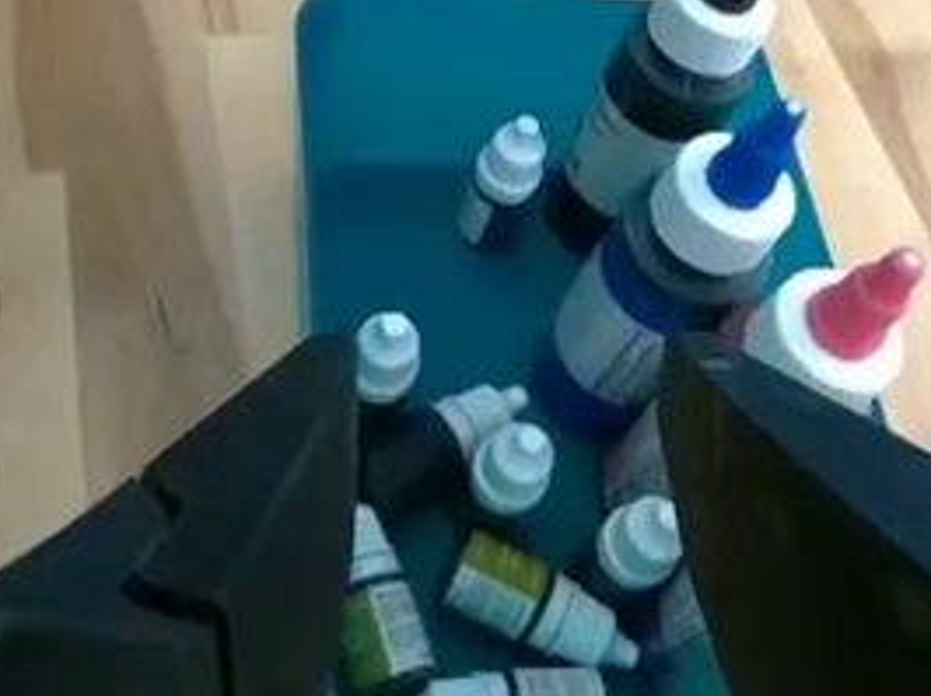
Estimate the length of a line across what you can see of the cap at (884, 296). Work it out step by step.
Actual size ≈ 2.4 cm
Endpoints: (819, 340), (923, 271)
Size in the image = √((923 − 819)² + (340 − 271)²) = 125 px
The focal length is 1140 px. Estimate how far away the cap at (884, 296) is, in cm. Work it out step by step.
Distance = focal length × actual size / size in the image = 1140 × 2.4 / 125 = 21.9 cm
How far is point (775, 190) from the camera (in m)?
0.235
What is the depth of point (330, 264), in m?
0.317
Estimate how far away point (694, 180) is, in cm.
23.4
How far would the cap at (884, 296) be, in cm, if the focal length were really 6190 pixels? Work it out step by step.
Distance = focal length × actual size / size in the image = 6190 × 2.4 / 125 = 118.8 cm
